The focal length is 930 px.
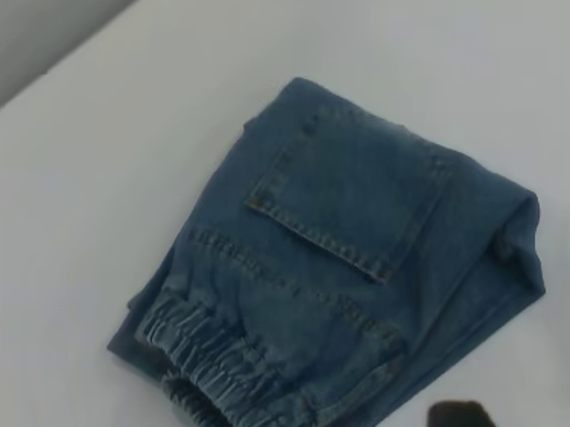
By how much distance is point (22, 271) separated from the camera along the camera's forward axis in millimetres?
604

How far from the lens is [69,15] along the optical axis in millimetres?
722

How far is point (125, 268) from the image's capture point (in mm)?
593

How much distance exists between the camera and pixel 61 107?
685 mm

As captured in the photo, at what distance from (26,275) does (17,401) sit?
8.8cm

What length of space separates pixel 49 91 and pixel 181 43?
104 millimetres

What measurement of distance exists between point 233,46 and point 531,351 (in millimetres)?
316

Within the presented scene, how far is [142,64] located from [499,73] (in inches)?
10.16

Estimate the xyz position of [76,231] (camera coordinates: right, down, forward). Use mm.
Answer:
(-137, 12, 615)

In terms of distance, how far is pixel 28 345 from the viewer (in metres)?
0.571

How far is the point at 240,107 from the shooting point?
656 millimetres

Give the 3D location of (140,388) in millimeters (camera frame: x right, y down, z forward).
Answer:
(-85, 103, 545)

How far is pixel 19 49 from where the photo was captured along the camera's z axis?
70.2 cm

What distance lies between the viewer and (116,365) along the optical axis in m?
0.555

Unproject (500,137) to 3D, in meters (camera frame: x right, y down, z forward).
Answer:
(0.140, -0.049, 0.606)

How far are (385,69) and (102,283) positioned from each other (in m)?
0.244

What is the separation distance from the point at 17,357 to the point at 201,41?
0.272 metres

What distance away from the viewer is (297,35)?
68.8 cm
